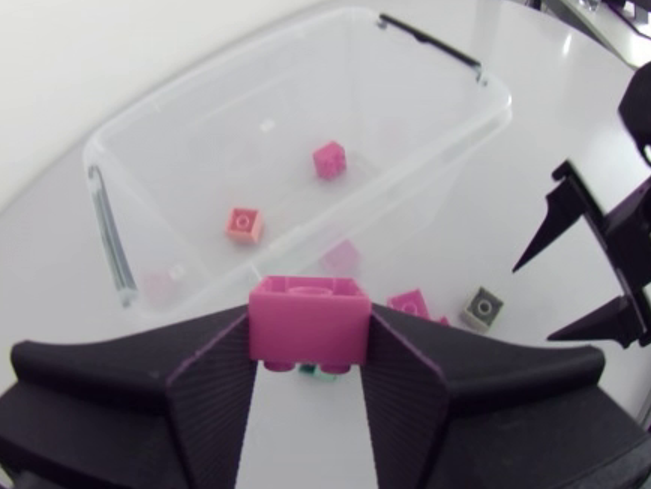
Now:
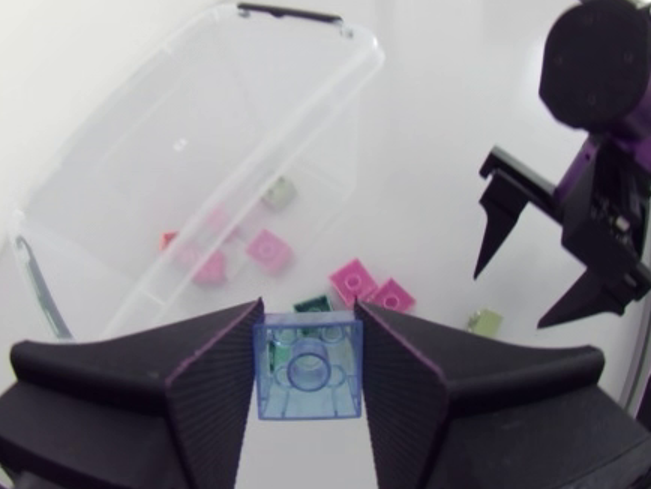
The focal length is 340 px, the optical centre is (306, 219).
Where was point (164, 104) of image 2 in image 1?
[279, 84]
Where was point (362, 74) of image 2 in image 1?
[493, 126]
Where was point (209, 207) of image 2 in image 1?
[343, 206]
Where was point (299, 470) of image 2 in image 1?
[301, 473]
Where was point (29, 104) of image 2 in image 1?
[120, 38]
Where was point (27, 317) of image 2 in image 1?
[56, 244]
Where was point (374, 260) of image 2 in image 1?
[431, 295]
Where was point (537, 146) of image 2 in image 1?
hidden
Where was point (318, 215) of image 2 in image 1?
[390, 237]
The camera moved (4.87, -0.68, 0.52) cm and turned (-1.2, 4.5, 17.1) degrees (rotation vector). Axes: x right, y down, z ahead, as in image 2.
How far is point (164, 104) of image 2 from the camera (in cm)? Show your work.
In image 1: (279, 84)
Lens distortion: too large to triangulate
Estimated depth: about 28.5 cm
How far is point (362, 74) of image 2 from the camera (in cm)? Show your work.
In image 1: (493, 126)
Lens distortion: too large to triangulate
Estimated depth: about 19.2 cm
